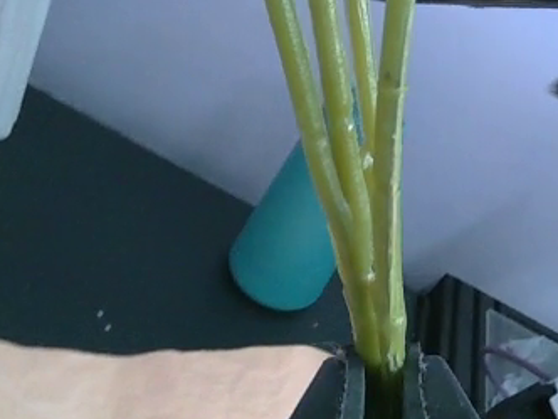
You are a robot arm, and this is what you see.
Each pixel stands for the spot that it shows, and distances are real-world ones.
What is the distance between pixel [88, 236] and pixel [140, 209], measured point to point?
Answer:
6.5 centimetres
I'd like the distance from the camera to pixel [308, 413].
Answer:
7.5 centimetres
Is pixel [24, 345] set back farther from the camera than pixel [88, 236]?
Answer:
No
